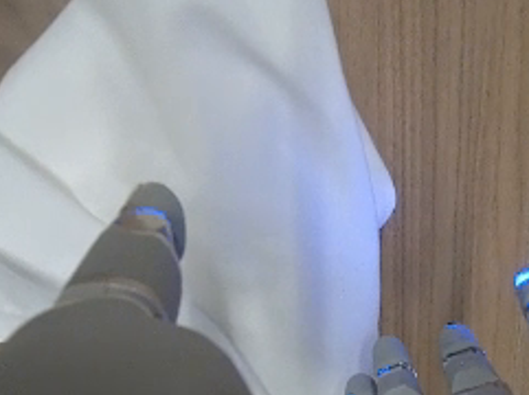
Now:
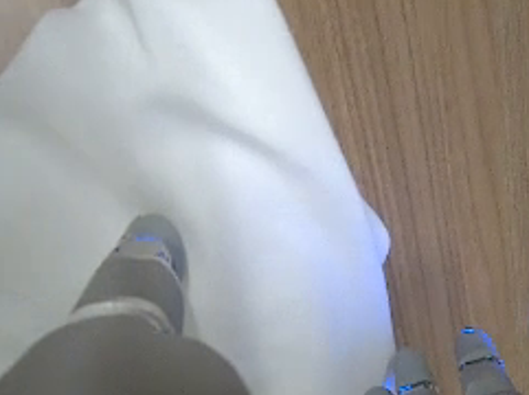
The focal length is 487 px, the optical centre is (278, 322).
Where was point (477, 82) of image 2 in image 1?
[524, 78]
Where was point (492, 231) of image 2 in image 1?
[511, 225]
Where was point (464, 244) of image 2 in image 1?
[479, 229]
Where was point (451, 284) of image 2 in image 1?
[459, 263]
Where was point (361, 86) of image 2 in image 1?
[408, 56]
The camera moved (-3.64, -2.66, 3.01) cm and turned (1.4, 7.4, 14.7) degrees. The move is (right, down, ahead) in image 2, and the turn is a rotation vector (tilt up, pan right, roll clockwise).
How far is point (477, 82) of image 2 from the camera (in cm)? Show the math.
In image 1: (524, 78)
Lens distortion: small, but non-square pixels can throw off triangulation
Depth ≈ 24.0 cm
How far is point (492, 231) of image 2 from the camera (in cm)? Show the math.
In image 1: (511, 225)
Lens distortion: small, but non-square pixels can throw off triangulation
Depth ≈ 26.6 cm
